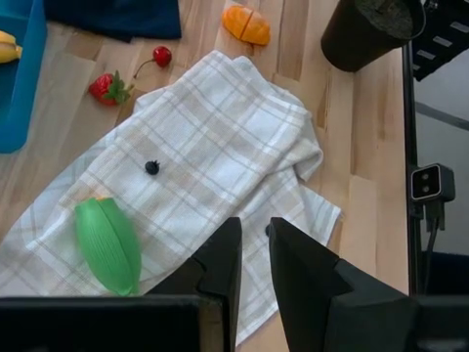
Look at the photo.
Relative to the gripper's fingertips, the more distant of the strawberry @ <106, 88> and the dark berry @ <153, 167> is the strawberry.
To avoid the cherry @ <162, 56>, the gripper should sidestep right.
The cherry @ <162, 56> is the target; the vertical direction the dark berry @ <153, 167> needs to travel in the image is up.
